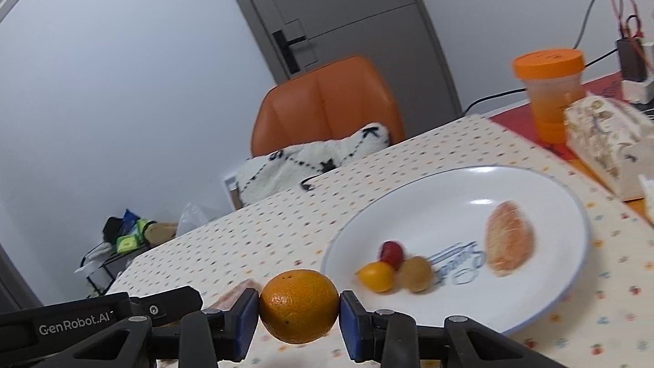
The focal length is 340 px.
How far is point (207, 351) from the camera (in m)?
0.073
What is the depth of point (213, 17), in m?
1.472
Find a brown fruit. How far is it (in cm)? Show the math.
Position in the image: (416, 272)
Endpoints: (416, 256), (416, 292)
Span in pixels = 292 - 256 = 36 px
Actual span: about 2.6 cm
Distance = focal length * actual span / span in pixels = 340 * 2.6 / 36 = 24.6 cm
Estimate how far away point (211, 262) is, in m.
0.456
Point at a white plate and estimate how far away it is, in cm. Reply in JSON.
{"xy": [438, 215], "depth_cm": 29.6}
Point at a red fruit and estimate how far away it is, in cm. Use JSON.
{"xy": [390, 252], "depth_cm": 26.2}
